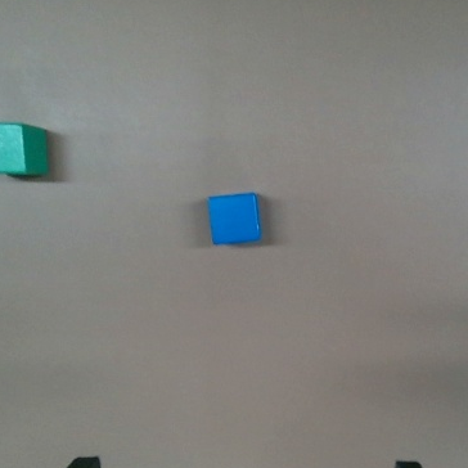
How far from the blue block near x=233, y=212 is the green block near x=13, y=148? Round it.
23 cm
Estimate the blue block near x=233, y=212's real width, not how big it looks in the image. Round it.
5 cm
